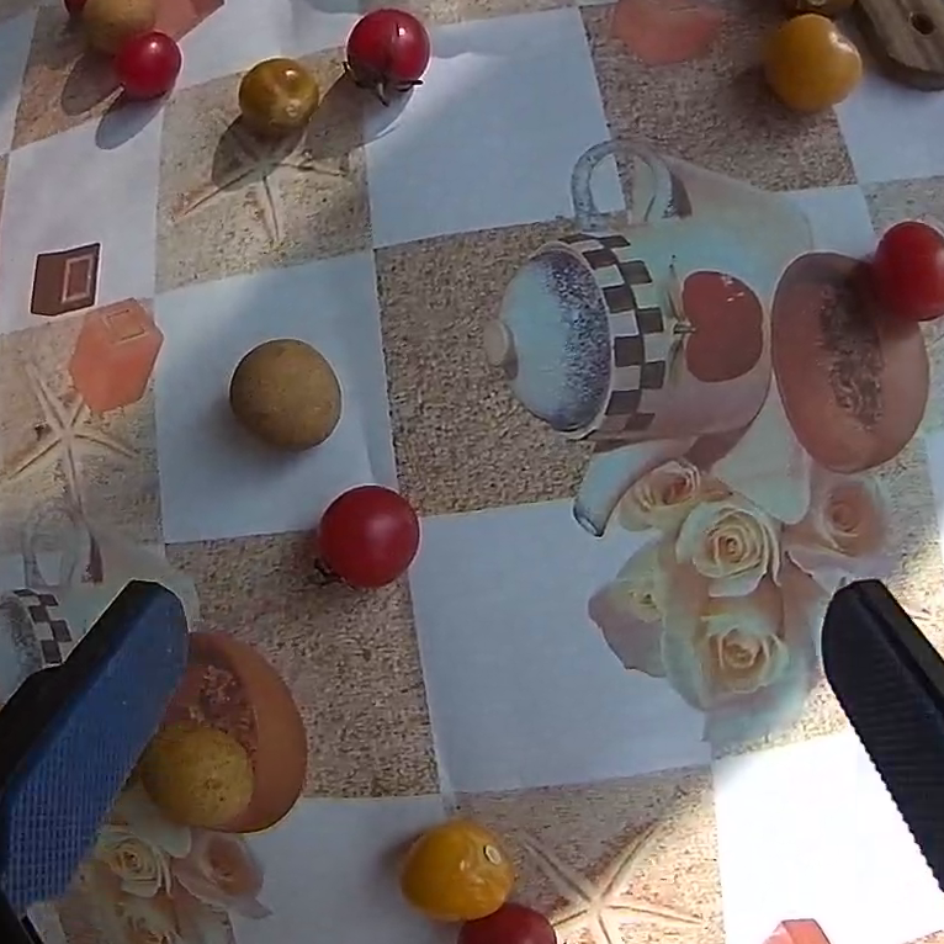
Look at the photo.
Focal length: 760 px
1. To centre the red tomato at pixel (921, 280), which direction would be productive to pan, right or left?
right
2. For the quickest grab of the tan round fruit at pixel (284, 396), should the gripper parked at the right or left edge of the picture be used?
left
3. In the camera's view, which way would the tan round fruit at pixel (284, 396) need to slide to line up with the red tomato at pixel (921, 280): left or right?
right
